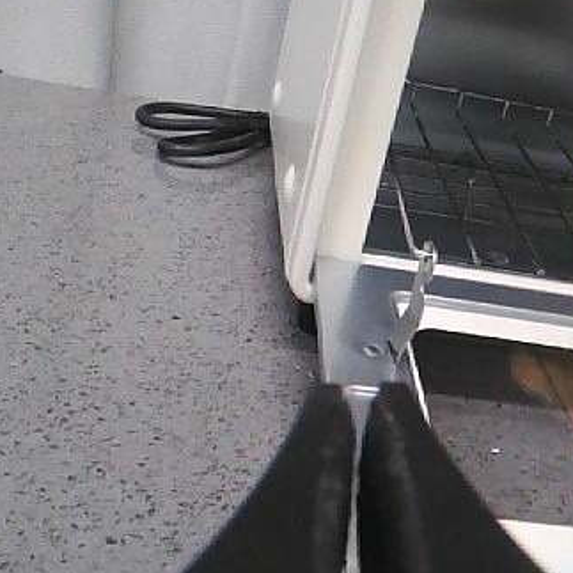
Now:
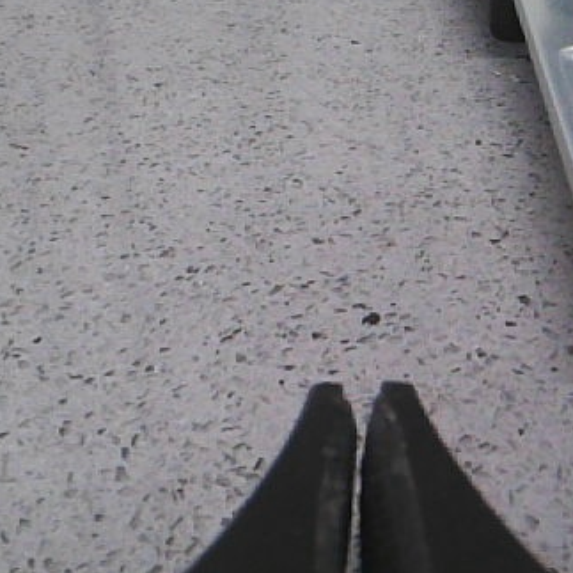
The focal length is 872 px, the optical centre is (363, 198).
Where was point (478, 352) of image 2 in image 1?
out of view
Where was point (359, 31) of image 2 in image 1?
[181, 305]
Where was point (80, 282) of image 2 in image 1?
out of view
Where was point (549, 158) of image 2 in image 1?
hidden
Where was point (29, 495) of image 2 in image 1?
out of view
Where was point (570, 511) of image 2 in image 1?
out of view
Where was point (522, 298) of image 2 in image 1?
out of view
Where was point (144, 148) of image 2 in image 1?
out of view
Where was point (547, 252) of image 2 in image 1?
hidden
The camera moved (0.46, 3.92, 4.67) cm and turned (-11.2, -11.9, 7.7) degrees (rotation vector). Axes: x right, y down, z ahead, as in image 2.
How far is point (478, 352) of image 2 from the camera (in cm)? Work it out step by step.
In image 1: out of view, so can't triangulate
Depth by eye ≈ 18.8 cm
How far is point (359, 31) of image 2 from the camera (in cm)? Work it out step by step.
In image 1: (181, 305)
Lens distortion: small
Corrected for the turn = (181, 305) rotated by (11.2, 11.9, -7.7) degrees = (369, 144)
Parallax in y = 144 - 31 = 113 px
Pixels from centre = 144 - 198 = -54 px
Depth = (focal length * move down - pixels from centre * move ahead) / parallax = (872 * 3.92 - (-54) * 4.67) / 113 = (3418.24 - (-252.18)) / 113 = 3670.42 / 113 = 32.5 cm
